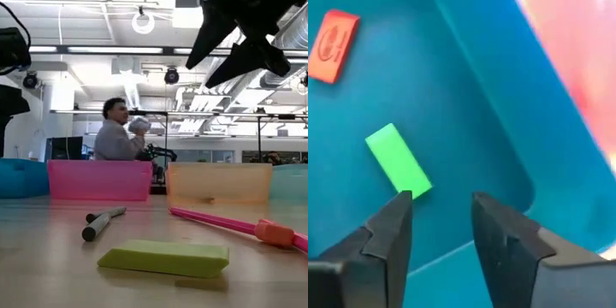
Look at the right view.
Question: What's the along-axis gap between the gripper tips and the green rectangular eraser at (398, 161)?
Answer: about 0.07 m

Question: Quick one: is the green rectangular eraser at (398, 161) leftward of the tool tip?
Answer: yes

